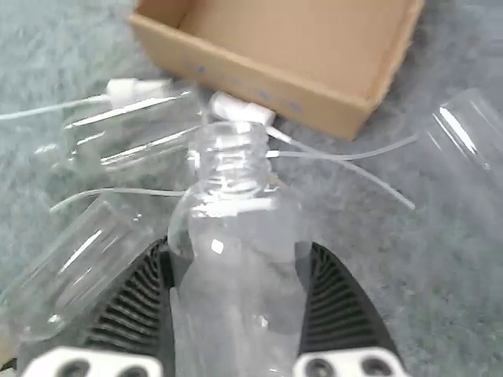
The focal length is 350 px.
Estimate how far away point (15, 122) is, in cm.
27.5
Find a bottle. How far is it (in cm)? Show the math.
Position in the image: (240, 235)
Edges: (171, 249), (310, 249)
Apparent size = 310 − 171 = 139 px
Physical size ≈ 4.6 cm
Depth = focal length × physical size ÷ apparent size = 350 × 4.6 ÷ 139 = 11.6 cm
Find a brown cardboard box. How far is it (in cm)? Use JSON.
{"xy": [317, 60], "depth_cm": 26.4}
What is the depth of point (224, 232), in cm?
11.1
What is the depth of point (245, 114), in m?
0.237
